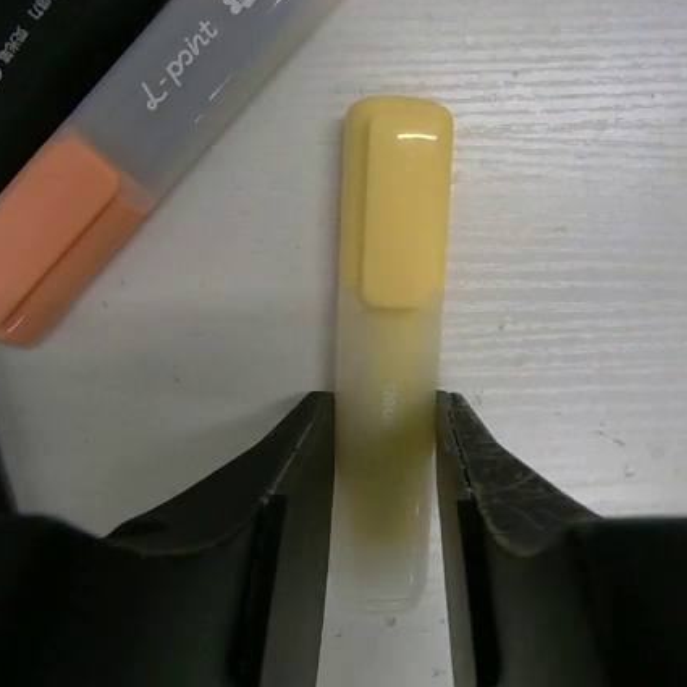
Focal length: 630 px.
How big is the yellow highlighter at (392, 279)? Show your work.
Actual span ≈ 12.0 cm
Endpoints: (378, 610), (400, 98)
Span in pixels = sqrt((400 - 378)^2 + (610 - 98)^2) = 512 px
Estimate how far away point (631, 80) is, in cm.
14.9
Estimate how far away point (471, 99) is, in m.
0.146
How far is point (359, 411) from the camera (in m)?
0.143
